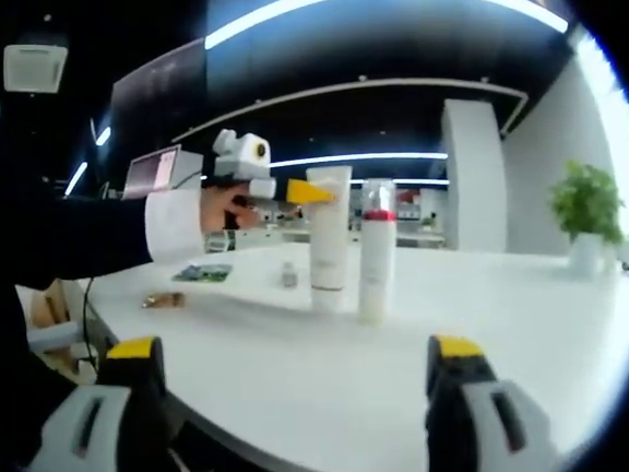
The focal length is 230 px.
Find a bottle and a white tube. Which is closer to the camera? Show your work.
Bottle: pixel (378, 238), depth ≈ 24.2 cm
White tube: pixel (327, 217), depth ≈ 27.7 cm
Depths: 24.2 < 27.7
Closer to the camera: bottle
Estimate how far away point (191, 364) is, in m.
0.161
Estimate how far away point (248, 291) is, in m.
0.382
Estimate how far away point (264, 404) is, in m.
0.123
